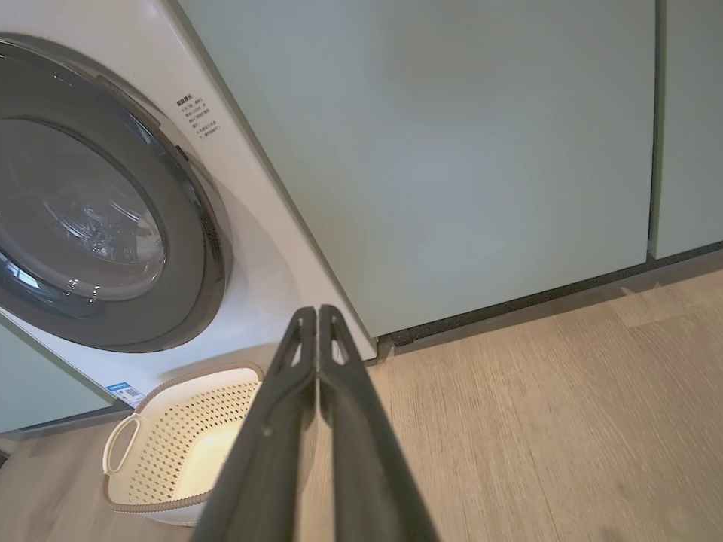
Q: Looking at this photo, would you say the spot at pixel <638, 484> is nearer to the camera than the spot at pixel <677, 379>?
A: yes
Q: what depth is the spot at pixel <422, 171> at
I need it in centimeters.
A: 44.5 cm
Q: Tell me the distance from the viewpoint to the spot at pixel <521, 476>. I need it in centimeters.
A: 47.8 cm
Q: How far from the camera would you say the spot at pixel <493, 462> is? I need it in centimeters.
A: 50.0 cm
